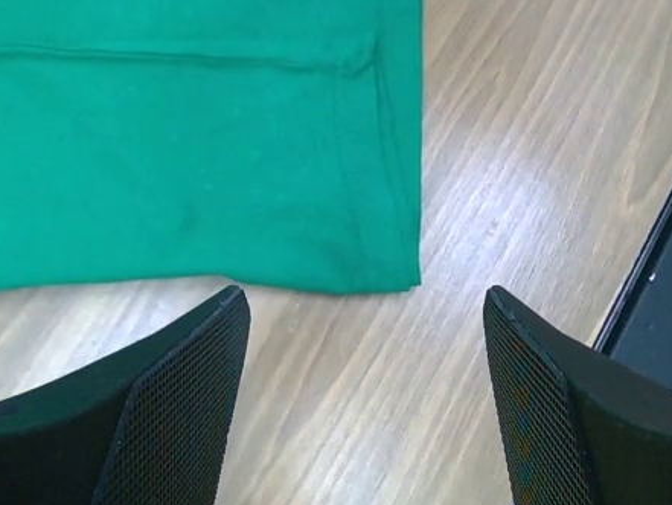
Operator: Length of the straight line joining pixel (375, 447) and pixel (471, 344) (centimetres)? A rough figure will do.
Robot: 7 centimetres
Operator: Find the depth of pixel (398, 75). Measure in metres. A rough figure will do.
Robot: 0.29 metres
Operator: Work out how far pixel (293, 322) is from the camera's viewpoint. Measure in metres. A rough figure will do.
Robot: 0.28 metres
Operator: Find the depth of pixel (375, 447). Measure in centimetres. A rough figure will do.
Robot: 28 centimetres
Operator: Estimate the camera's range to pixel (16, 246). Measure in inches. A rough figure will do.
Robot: 10 inches
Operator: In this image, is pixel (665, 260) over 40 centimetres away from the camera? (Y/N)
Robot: N
